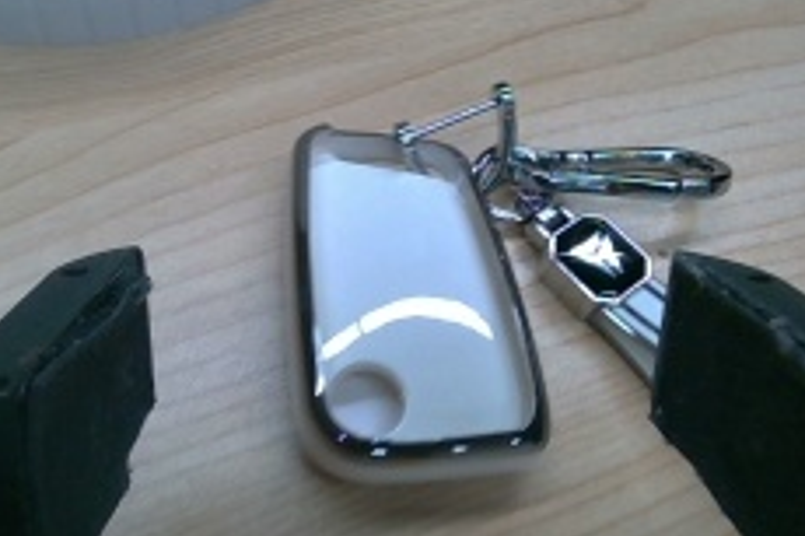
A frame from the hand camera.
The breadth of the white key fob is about 39 millimetres.
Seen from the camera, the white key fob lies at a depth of 123 millimetres.
